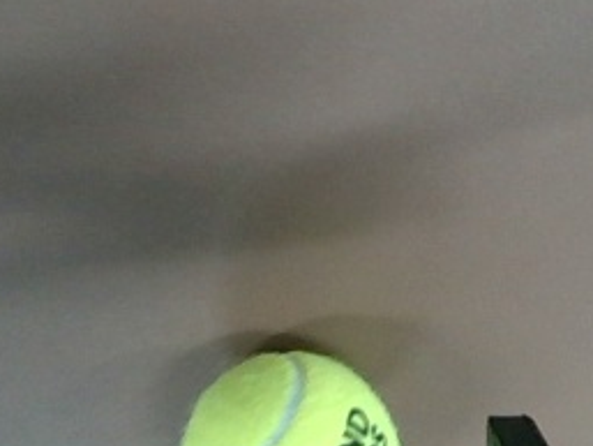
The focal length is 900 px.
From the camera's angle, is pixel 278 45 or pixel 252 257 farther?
pixel 252 257

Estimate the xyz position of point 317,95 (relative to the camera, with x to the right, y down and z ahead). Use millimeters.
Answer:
(6, -36, 253)

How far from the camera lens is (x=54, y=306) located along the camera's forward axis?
29.7 centimetres

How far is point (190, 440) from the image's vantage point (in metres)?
0.28

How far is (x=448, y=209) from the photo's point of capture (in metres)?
0.27

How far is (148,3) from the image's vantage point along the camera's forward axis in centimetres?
23.8

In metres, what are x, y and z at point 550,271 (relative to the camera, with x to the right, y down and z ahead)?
(0.080, 0.015, 0.286)

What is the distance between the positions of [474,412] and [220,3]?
17.1cm

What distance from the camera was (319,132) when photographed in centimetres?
26.0

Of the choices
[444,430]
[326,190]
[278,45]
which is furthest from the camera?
[444,430]

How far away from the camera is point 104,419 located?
325mm

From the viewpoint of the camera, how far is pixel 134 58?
247 mm

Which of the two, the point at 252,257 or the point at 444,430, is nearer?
the point at 252,257

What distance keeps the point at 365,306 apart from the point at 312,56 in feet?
0.29

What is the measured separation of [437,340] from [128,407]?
0.361 ft

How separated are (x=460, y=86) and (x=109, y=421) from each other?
0.17 m

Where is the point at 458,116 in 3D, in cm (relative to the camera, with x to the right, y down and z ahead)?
(4.6, -3.1, 25.6)

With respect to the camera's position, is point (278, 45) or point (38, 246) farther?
point (38, 246)

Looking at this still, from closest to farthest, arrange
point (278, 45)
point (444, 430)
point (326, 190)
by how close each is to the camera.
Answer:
point (278, 45) < point (326, 190) < point (444, 430)

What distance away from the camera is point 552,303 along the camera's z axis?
0.29m

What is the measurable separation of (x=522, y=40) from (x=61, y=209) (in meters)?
0.15

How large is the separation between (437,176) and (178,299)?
0.09m

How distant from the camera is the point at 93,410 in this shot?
1.058 feet
